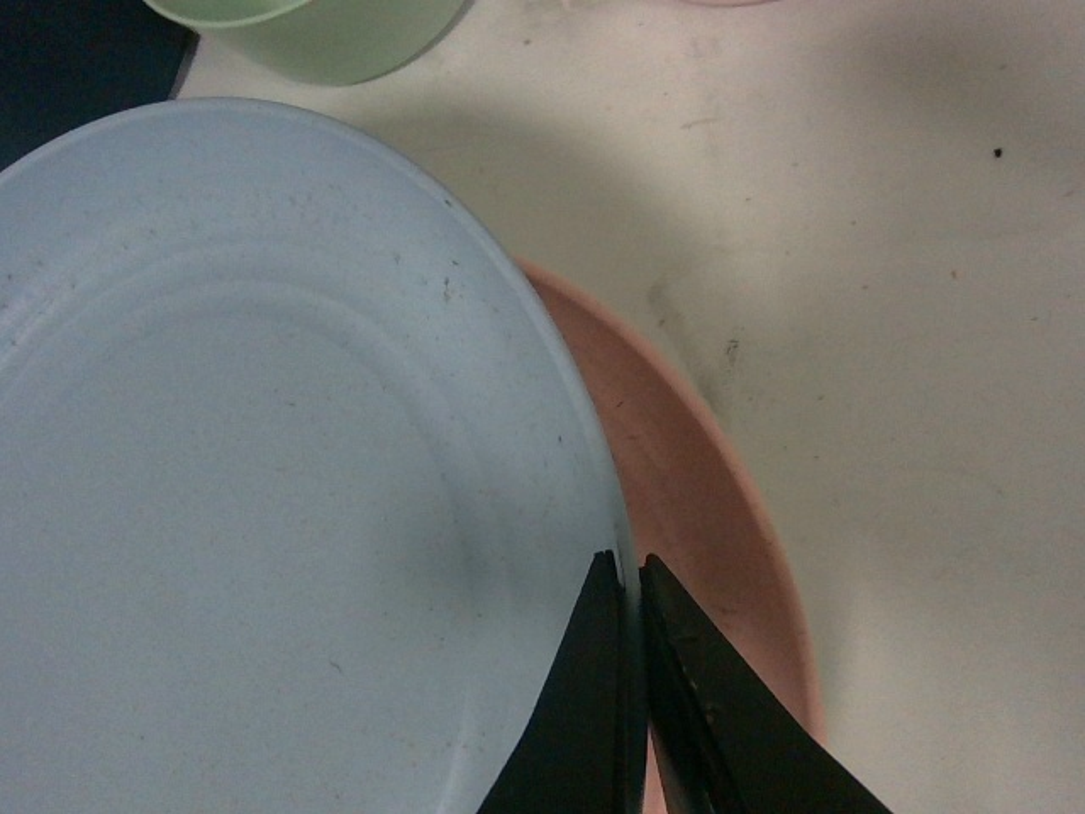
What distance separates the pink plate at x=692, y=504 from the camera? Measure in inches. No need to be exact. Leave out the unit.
6

